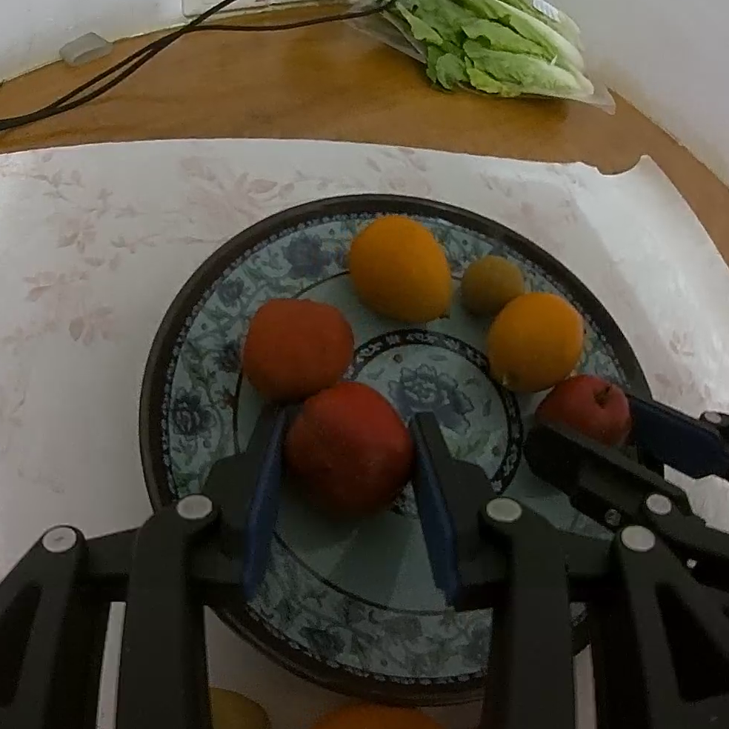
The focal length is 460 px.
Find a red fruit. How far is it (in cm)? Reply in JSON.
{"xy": [347, 447], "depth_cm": 10.0}
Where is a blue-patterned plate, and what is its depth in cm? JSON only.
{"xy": [347, 607], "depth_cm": 10.0}
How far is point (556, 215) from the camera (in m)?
0.229
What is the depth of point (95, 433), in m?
0.120
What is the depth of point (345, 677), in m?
0.080
